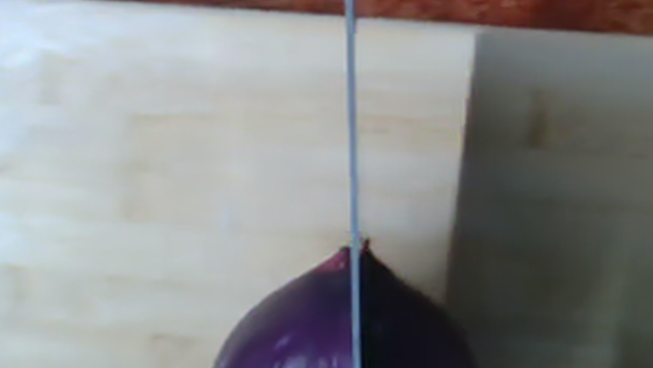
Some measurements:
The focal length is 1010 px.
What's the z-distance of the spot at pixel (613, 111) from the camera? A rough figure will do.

It's about 33 cm away.

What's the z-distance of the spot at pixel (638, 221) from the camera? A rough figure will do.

It's about 33 cm away.

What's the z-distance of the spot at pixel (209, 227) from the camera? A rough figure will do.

It's about 36 cm away.

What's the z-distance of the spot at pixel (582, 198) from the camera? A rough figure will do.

It's about 34 cm away.

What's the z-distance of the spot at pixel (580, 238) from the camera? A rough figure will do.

It's about 34 cm away.

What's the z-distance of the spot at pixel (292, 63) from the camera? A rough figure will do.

It's about 35 cm away.

